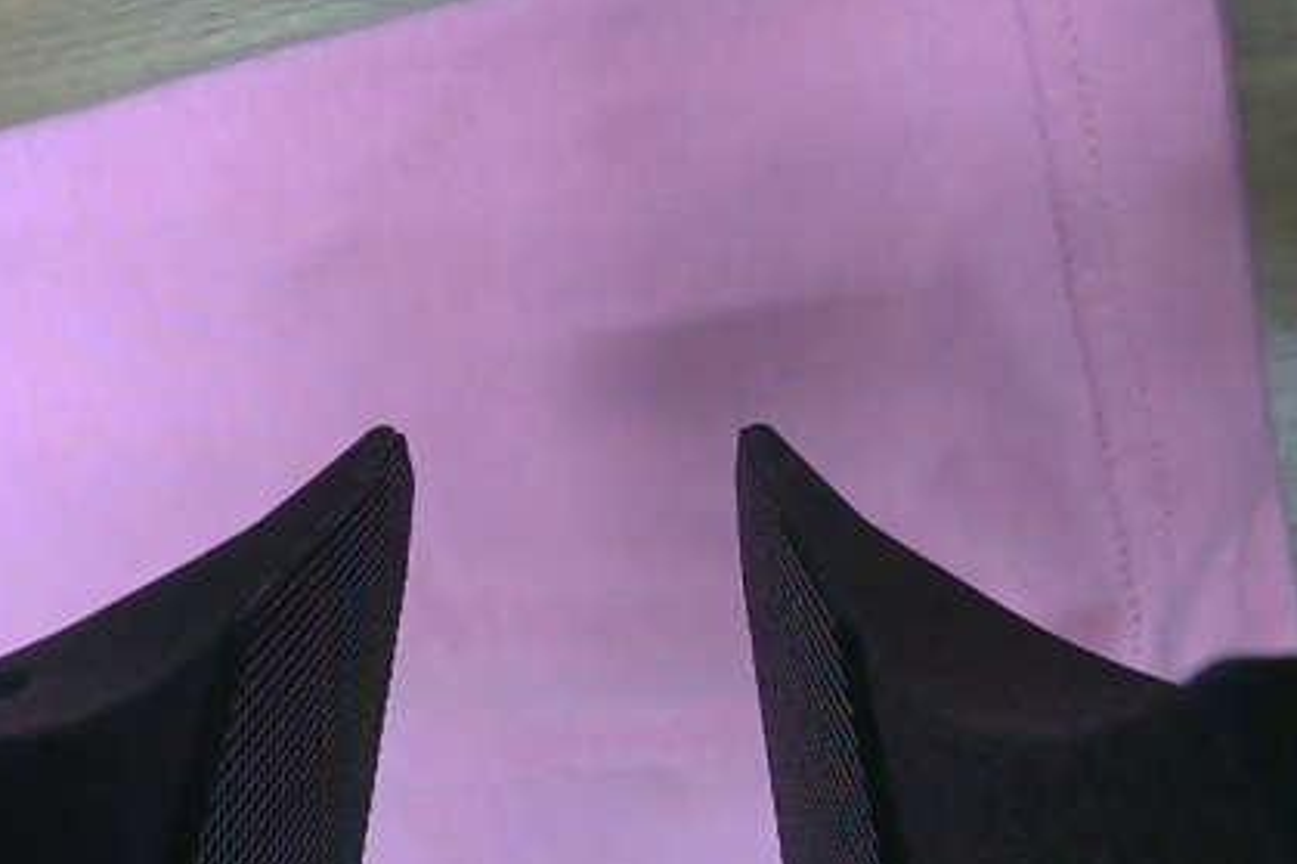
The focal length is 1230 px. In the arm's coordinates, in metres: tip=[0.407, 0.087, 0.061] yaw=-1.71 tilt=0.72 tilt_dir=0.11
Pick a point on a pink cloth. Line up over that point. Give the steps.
Pink cloth: pixel (865, 171)
Where the gripper would land: (635, 376)
Error right in the picture ≈ 0.034 m
Error up in the picture ≈ 0.031 m
Picture right, in the arm's axes = (cos(yaw), sin(yaw)) = (cos(-1.71), sin(-1.71)) = (-0.139, -0.990)
Picture up, in the arm's axes = (-sin(yaw), cos(yaw)) = (0.990, -0.139)
Move = error right × picture right + error up × picture up = 0.034 × (-0.139, -0.990) + 0.031 × (0.990, -0.139) = (0.026, -0.038) m
Target = tip + move = (0.407, 0.087) + (0.026, -0.038) = (0.433, 0.049) m
Distance to move = √(0.026² + (-0.038)²) = 0.046 m
Already lined up (within 0.02 m)? 0.046 ≥ 0.02, so no
